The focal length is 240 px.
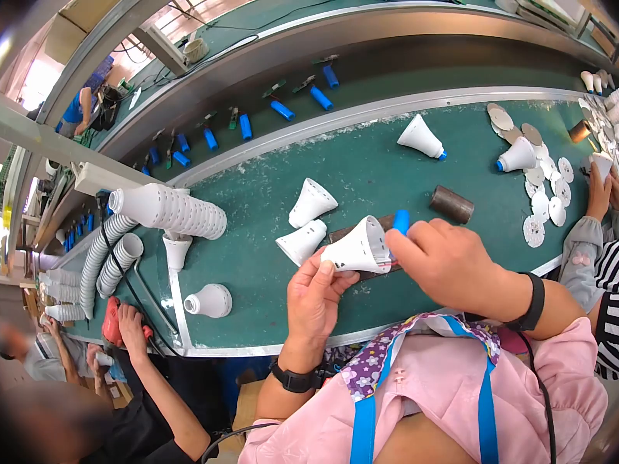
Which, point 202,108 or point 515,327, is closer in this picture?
point 515,327

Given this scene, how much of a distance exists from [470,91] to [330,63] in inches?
13.11

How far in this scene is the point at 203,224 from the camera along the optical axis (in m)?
0.39

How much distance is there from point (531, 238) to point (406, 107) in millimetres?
359

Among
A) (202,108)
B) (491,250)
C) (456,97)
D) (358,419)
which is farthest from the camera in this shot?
(202,108)

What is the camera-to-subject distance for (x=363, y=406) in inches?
6.76

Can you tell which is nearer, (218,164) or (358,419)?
(358,419)

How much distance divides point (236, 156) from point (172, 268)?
280 millimetres

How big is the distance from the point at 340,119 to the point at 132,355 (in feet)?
2.34

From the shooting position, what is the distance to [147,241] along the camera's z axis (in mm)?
510

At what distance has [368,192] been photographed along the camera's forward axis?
0.39 metres

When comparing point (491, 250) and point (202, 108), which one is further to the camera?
point (202, 108)

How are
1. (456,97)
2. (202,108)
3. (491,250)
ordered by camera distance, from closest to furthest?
(491,250) < (456,97) < (202,108)

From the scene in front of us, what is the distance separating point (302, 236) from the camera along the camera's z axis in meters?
0.36

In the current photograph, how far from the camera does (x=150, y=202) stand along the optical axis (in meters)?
0.28

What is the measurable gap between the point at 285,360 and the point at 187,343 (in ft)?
0.98

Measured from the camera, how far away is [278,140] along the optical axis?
455 mm

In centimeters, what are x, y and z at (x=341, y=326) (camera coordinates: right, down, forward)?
(5.1, 15.5, 36.7)

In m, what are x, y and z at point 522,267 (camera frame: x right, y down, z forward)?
(0.388, 0.066, 0.300)

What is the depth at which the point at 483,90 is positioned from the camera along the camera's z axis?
35.7 centimetres

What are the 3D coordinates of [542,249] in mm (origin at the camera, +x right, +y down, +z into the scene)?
(445, 33, 288)

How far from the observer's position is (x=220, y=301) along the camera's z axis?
397 mm

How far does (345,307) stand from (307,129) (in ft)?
1.13
